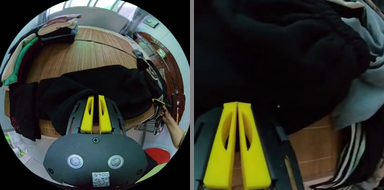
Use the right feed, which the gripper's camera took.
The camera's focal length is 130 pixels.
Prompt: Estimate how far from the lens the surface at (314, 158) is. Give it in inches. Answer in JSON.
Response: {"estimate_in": 9.3}

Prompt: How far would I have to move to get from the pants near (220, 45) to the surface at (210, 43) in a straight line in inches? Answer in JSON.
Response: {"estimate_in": 0.7}

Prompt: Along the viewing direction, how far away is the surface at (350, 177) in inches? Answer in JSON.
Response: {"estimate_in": 10.1}

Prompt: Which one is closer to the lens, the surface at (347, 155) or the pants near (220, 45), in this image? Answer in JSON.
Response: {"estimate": "pants near (220, 45)"}

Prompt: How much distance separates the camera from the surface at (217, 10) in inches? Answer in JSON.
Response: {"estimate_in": 6.7}

